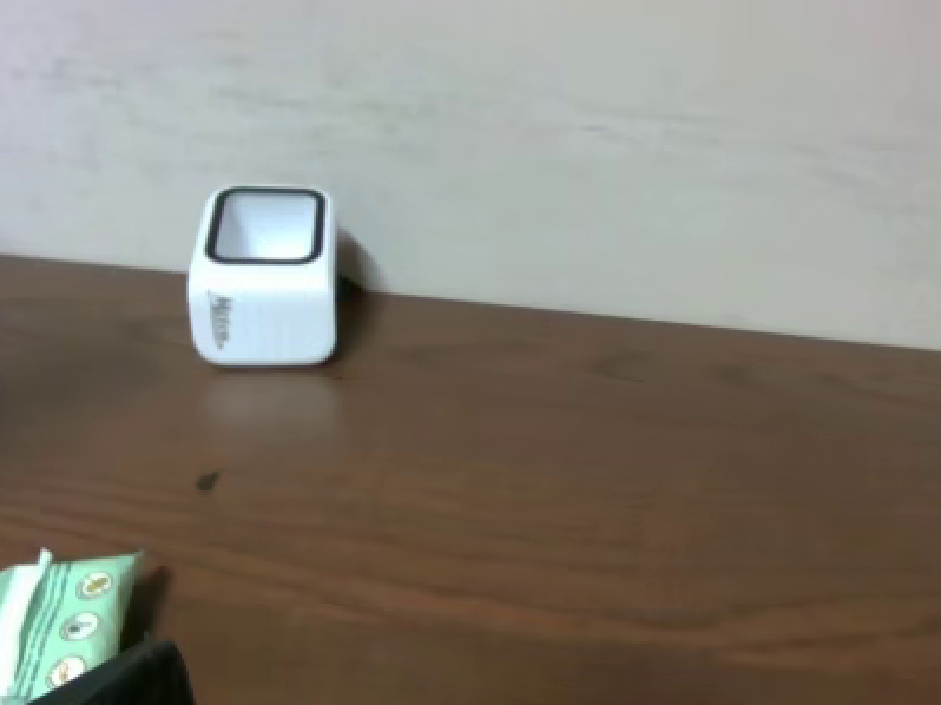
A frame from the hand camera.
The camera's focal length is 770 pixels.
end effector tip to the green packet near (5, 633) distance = 10.3 inches
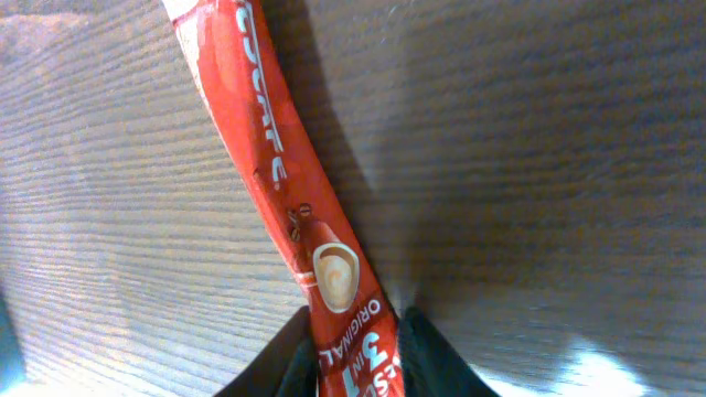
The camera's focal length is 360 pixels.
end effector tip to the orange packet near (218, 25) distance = 3.2 inches
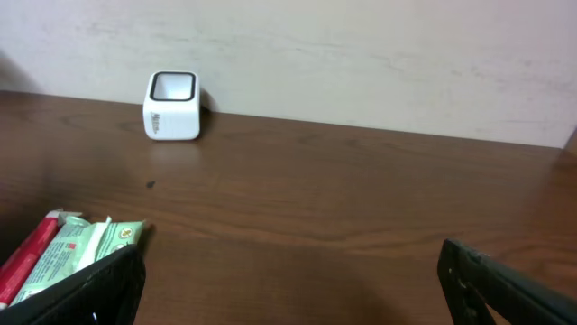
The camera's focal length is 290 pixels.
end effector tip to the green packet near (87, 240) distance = 10.1 inches
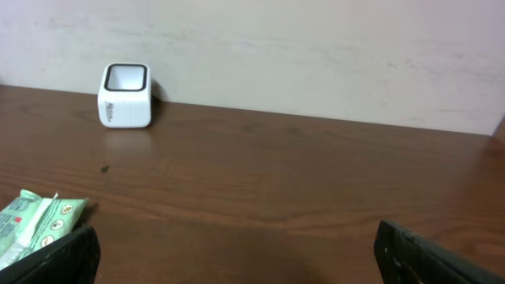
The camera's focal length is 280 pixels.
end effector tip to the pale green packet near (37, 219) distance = 10.3 inches
